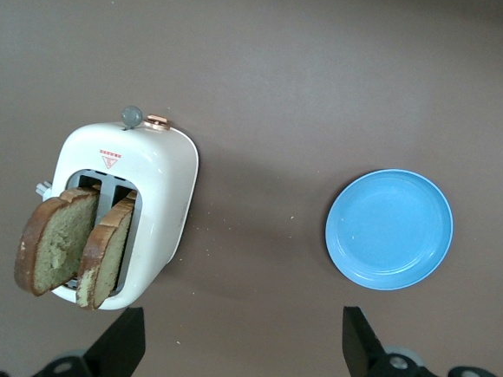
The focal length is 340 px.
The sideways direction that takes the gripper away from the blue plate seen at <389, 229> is left.
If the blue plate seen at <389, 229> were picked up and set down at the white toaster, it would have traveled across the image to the left.
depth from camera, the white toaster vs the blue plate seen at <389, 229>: closer
